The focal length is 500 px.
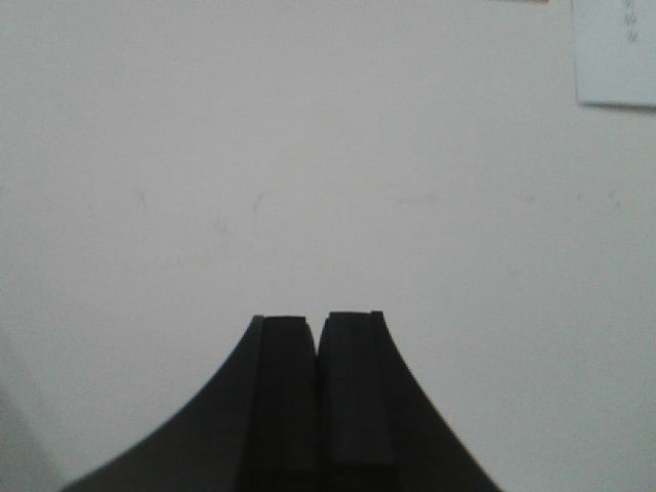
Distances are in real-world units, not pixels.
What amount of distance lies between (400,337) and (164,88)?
0.517 m

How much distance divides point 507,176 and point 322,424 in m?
0.791

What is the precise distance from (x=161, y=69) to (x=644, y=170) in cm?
78.6

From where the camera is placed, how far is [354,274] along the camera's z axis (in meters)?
0.768

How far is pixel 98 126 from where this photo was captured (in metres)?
0.742

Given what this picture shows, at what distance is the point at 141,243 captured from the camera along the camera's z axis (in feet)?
2.444

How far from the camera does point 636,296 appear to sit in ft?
2.665

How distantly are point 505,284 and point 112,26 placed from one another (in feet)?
2.330

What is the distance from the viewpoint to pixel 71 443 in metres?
0.716

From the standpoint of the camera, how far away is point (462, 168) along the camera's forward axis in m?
0.797

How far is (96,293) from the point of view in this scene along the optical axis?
73.6 centimetres

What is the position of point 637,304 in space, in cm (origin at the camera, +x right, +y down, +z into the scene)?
(51.1, 12.5, 81.1)

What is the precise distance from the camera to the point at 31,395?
716mm

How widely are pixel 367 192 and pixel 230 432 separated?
0.714 m

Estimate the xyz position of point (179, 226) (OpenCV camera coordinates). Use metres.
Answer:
(-0.203, 0.000, 0.751)

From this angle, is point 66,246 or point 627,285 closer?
point 66,246

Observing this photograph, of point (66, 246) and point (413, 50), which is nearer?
point (66, 246)

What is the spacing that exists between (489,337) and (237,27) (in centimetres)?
61.1

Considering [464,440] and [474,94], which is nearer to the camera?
[464,440]

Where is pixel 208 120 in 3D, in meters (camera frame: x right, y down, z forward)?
(-0.163, -0.160, 0.763)

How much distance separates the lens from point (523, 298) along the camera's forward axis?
0.791m
